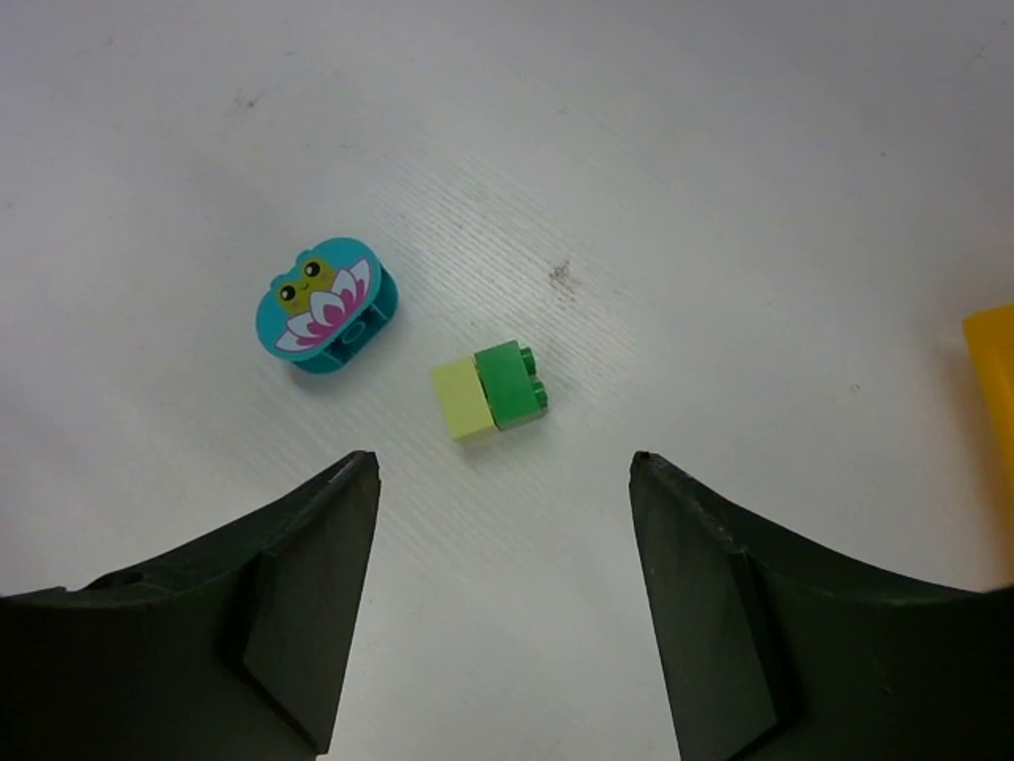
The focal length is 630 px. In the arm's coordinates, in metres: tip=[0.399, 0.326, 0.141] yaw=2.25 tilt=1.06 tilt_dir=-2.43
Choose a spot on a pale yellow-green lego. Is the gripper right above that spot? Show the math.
Pale yellow-green lego: pixel (455, 379)
Spot straight below the gripper: (525, 486)
Error right in the image ≈ -0.027 m
Error up in the image ≈ 0.043 m
Image right, in the arm's axes = (cos(yaw), sin(yaw)) = (cos(2.25), sin(2.25)) = (-0.628, 0.778)
Image up, in the arm's axes = (-sin(yaw), cos(yaw)) = (-0.778, -0.628)
Move = error right × image right + error up × image up = -0.027 × (-0.628, 0.778) + 0.043 × (-0.778, -0.628) = (-0.016, -0.048) m
New position = tip + move = (0.399, 0.326) + (-0.016, -0.048) = (0.383, 0.278) m
Distance to move = √((-0.016)² + (-0.048)²) = 0.051 m
Lined up (within 0.02 m)? 0.051 ≥ 0.02, so no
